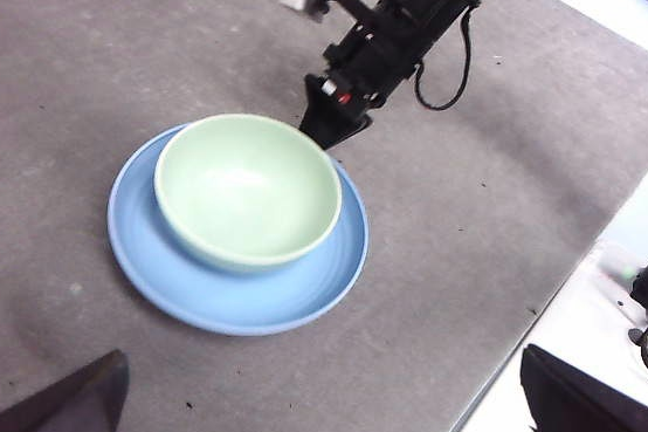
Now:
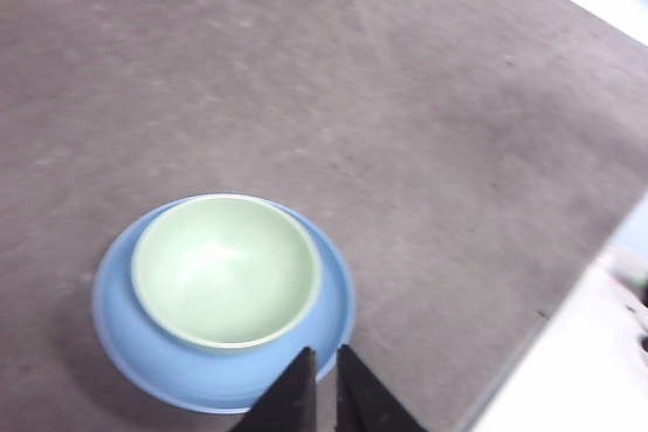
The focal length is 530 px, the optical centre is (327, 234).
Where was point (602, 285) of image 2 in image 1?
[593, 279]
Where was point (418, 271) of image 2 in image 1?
[409, 272]
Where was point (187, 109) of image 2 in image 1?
[176, 115]
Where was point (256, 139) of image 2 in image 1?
hidden
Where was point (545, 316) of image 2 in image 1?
[536, 313]
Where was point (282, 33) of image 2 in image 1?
[270, 38]
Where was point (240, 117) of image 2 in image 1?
hidden
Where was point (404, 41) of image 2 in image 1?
hidden
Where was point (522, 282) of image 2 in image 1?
[513, 281]
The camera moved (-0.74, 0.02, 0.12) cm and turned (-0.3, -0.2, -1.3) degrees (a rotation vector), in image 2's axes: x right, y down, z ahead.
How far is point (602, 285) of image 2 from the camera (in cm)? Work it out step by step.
Match in image 1: (593, 279)
Lens distortion: small
Without the rotation = (593, 279) rotated by (0.3, 0.2, 1.3) degrees = (594, 282)
Parallax in x = 594 - 602 = -8 px, too small to triangulate
Depth: about 54.1 cm
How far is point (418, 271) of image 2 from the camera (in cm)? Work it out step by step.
Match in image 1: (409, 272)
Lens distortion: small
Without the rotation = (409, 272) rotated by (0.3, 0.2, 1.3) degrees = (410, 271)
Parallax in x = 410 - 418 = -8 px, too small to triangulate
Depth: about 50.5 cm
